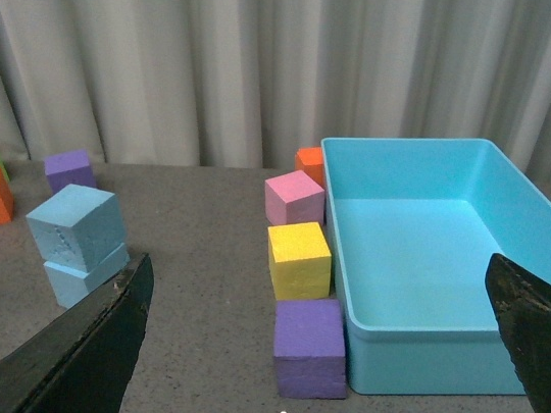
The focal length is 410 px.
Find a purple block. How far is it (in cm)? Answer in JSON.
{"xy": [308, 346], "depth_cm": 33.6}
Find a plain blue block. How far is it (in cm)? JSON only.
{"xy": [71, 285], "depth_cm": 41.8}
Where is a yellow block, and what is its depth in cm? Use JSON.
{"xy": [299, 252], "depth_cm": 43.0}
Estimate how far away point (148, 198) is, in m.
0.634
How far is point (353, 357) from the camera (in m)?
0.338
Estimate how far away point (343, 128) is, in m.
0.725
